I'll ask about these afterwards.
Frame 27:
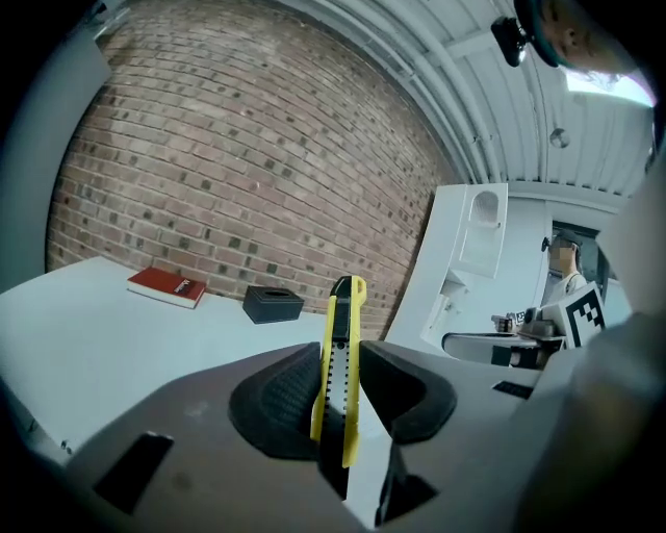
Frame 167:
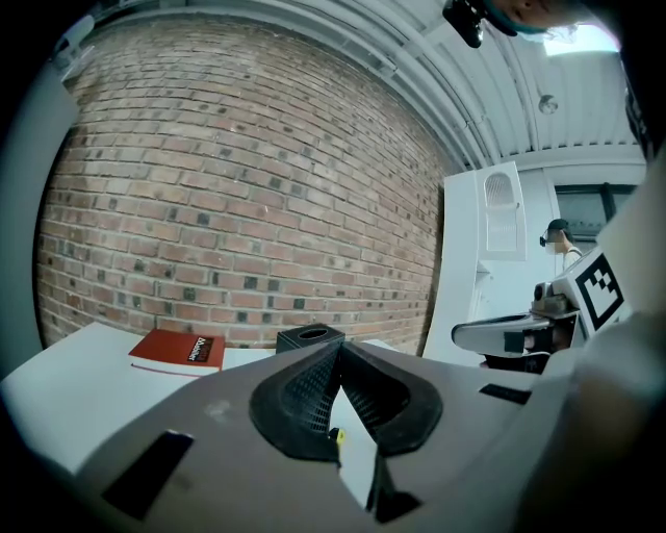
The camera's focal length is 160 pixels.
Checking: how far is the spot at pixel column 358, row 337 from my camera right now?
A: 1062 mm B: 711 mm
B
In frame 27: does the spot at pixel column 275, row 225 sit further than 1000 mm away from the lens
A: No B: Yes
A
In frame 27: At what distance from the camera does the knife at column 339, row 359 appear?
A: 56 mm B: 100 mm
B
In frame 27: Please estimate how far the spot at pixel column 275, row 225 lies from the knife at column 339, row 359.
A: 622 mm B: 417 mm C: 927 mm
A
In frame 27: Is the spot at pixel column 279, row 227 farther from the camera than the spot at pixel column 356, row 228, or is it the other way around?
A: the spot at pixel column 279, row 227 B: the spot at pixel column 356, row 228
B
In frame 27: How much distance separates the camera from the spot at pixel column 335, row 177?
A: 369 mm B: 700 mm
B
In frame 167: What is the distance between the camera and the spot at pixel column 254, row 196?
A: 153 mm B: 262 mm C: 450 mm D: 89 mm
C
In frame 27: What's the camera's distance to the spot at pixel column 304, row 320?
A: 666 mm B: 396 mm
A
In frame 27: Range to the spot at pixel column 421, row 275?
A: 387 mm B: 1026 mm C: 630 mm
B
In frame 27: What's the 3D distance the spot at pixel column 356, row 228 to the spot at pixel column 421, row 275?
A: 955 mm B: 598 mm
B
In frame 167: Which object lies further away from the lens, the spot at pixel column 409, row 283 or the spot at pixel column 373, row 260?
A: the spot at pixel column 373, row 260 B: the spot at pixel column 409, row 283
B
